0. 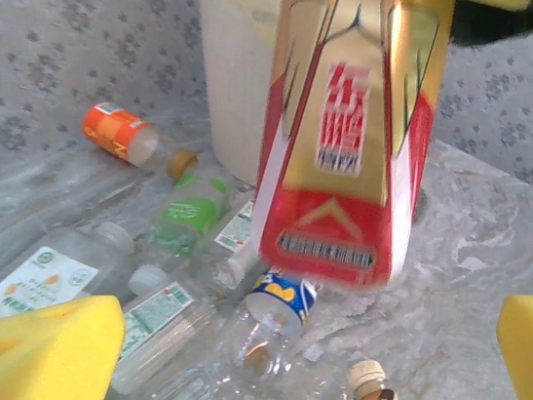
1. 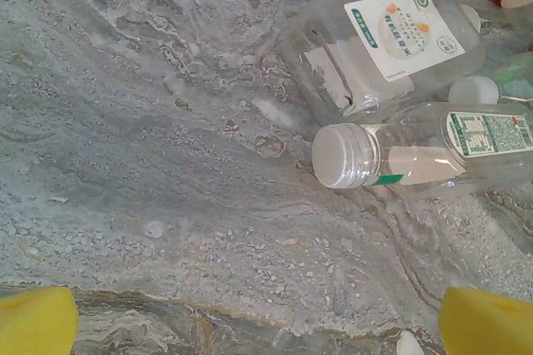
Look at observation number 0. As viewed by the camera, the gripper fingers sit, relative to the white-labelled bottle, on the right.
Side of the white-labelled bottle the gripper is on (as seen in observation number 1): left
